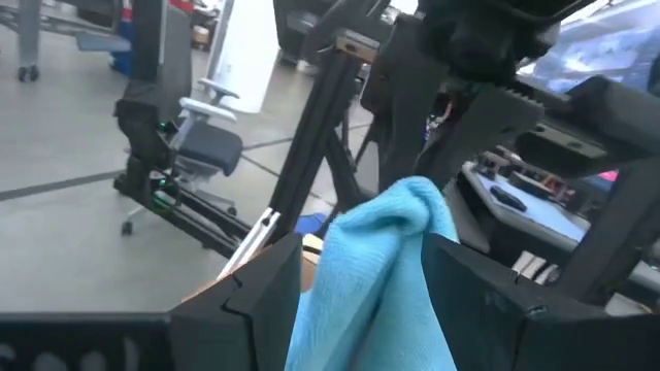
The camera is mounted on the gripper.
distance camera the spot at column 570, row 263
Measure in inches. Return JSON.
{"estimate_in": 14.1}
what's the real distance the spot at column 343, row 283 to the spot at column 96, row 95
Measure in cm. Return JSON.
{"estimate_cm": 373.6}
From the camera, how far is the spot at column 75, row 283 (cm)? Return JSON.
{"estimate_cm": 129.5}
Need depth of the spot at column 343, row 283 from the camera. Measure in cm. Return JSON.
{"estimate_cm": 13.1}
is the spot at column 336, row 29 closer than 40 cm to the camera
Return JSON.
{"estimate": true}
